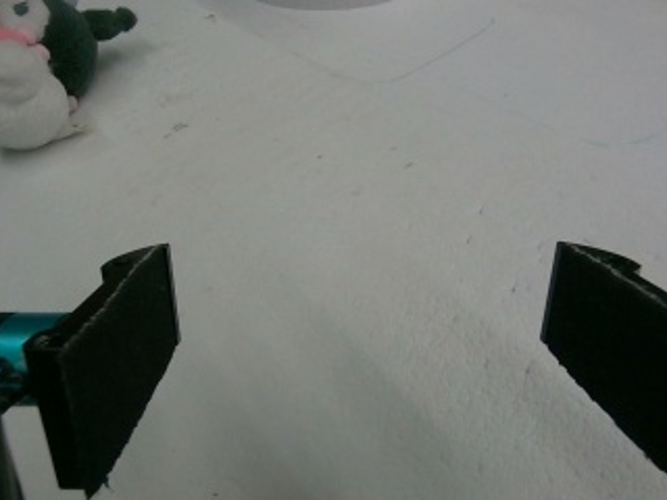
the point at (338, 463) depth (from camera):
0.126 m
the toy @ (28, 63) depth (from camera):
0.204 m
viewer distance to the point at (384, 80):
0.265 m
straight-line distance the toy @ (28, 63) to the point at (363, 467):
0.226 m
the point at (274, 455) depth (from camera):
0.128 m
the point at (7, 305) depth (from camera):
0.164 m
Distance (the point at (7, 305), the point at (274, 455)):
0.118 m
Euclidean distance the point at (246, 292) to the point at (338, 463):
0.068 m
